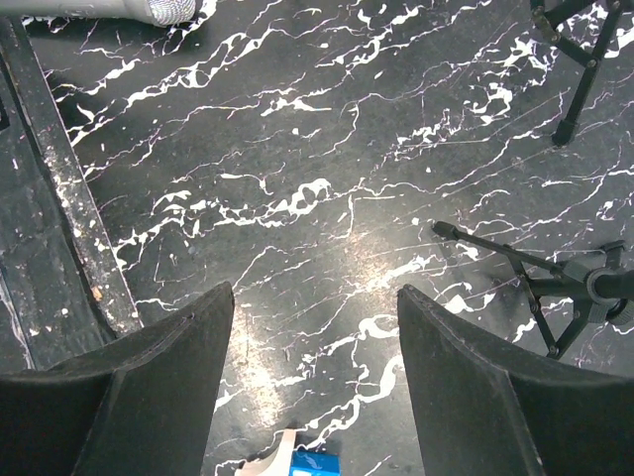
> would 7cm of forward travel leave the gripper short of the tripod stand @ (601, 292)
no
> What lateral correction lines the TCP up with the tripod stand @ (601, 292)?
17.4cm right or so.
